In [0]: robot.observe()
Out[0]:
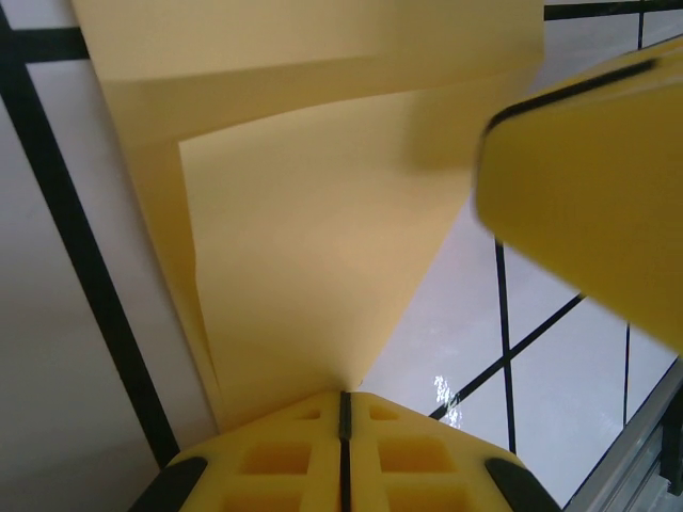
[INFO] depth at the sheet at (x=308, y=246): 8.1 cm
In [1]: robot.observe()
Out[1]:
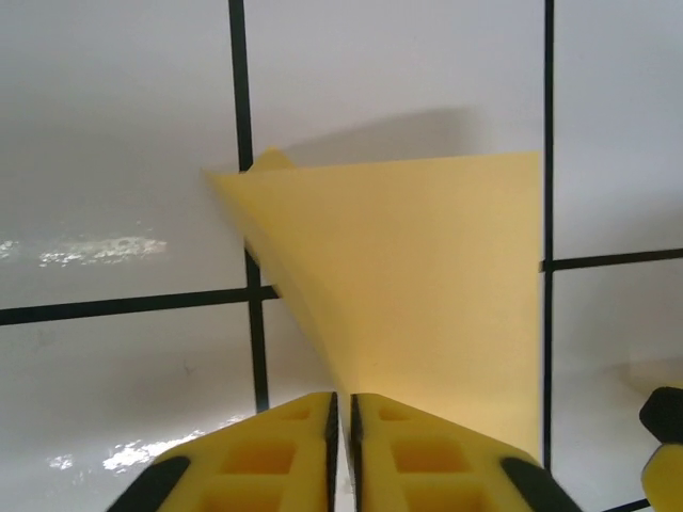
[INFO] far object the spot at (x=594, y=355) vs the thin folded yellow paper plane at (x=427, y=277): The spot at (x=594, y=355)
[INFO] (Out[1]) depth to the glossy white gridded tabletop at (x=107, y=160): 10.5 cm
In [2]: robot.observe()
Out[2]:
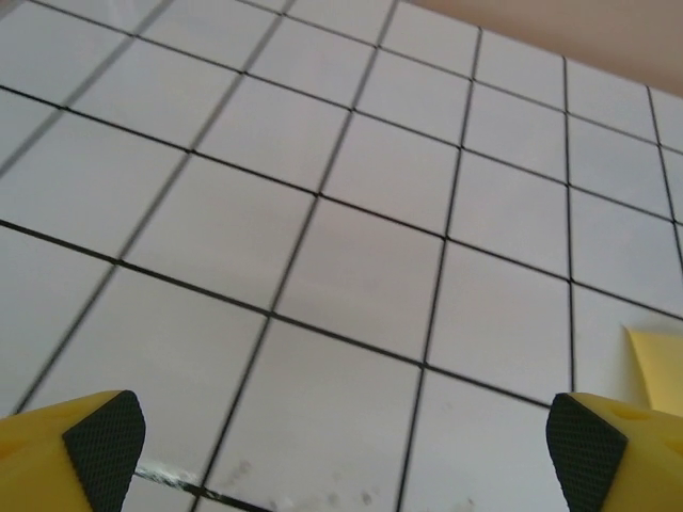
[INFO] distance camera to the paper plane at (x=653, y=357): 29.2 cm
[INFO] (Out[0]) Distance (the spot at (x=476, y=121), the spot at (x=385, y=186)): 3.5 cm
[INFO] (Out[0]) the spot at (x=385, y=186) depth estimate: 9.1 cm
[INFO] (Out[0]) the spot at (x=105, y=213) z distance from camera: 6.2 cm
